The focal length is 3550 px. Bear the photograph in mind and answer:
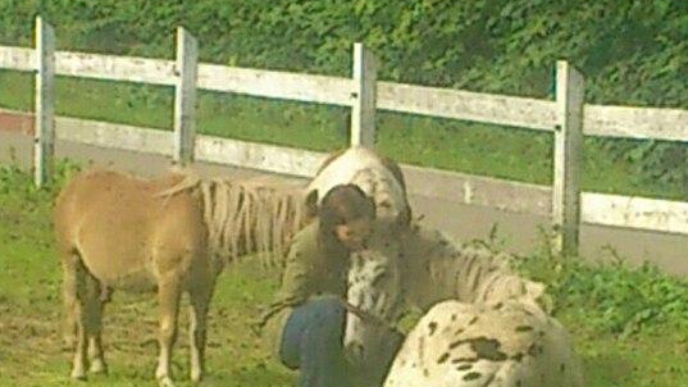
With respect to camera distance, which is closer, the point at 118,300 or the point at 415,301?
the point at 415,301

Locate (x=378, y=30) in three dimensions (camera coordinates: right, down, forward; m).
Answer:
(0.35, -1.66, 36.11)

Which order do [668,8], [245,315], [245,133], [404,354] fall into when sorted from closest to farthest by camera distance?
[404,354], [245,315], [668,8], [245,133]

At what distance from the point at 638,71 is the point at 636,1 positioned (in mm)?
661

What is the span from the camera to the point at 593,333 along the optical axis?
62.8 feet

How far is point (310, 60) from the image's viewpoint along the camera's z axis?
37.9m

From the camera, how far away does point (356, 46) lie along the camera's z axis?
78.2 ft

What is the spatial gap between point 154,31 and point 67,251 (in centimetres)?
2525

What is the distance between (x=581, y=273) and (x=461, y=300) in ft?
15.9

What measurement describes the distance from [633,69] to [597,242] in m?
7.65

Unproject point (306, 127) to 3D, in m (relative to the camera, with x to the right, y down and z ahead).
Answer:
(-0.39, -0.70, 37.69)

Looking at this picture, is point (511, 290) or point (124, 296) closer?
point (511, 290)

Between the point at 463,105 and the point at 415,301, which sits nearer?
the point at 415,301

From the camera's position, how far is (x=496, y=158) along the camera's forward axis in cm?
3409

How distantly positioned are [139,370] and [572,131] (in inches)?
202

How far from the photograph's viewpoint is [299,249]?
1558 centimetres

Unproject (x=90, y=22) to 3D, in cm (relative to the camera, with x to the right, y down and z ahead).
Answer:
(-313, -211, 4383)

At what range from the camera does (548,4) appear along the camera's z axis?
32.8 m

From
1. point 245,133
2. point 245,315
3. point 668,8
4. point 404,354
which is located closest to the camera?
point 404,354

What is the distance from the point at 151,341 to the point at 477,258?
10.2 ft

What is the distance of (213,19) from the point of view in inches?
1592

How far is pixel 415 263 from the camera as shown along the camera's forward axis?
1607 cm

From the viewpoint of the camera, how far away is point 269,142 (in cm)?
3611
